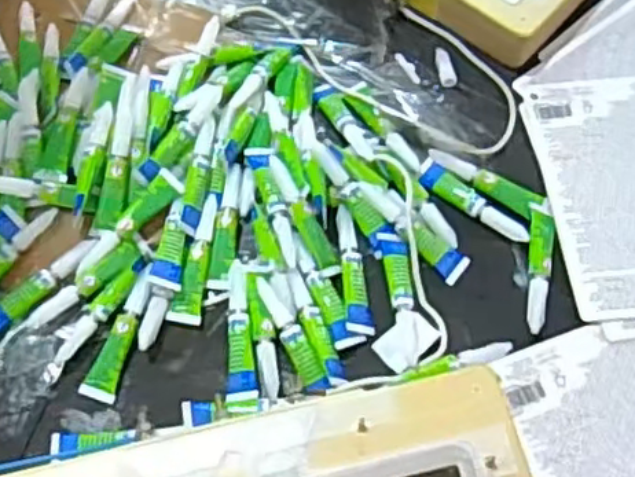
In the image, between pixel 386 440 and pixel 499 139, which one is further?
pixel 499 139

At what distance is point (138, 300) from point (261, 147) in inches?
4.91

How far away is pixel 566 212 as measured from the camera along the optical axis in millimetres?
532

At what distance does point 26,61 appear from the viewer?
57.2 cm

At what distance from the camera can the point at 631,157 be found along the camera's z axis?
547 mm

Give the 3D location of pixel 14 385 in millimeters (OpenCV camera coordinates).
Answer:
(-174, 83, 496)

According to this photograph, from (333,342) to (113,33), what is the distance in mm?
268

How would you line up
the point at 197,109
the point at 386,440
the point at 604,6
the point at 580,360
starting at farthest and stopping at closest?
the point at 604,6, the point at 197,109, the point at 580,360, the point at 386,440

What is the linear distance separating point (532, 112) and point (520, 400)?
194mm

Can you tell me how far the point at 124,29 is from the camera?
1.925ft

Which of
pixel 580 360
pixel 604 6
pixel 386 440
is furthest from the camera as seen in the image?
pixel 604 6

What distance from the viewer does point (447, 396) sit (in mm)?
461

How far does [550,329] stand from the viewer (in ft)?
1.66

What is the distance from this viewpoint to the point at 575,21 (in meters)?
0.60

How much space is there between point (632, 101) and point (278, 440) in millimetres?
326

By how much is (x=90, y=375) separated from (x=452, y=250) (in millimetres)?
227

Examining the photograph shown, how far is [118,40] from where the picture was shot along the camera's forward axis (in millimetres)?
579

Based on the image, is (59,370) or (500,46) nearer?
(59,370)

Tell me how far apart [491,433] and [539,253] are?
4.82 inches

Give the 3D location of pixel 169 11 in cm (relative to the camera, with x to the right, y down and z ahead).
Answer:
(-10.8, -16.6, 60.4)

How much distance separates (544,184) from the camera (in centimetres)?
54.4

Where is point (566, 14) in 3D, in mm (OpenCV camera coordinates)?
(177, -159, 589)

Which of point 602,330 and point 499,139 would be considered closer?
point 602,330
